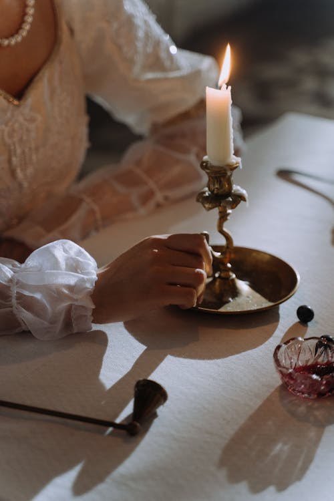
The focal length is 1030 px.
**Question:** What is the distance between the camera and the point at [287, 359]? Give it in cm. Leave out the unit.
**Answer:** 81.4

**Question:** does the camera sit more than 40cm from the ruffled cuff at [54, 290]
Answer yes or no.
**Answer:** yes

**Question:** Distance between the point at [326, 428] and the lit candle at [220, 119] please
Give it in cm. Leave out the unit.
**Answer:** 27.0

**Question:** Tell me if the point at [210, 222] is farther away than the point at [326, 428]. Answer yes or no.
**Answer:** yes

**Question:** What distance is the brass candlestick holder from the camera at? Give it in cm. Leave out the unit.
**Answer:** 97.6

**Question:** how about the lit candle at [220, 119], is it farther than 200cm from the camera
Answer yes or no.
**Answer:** no

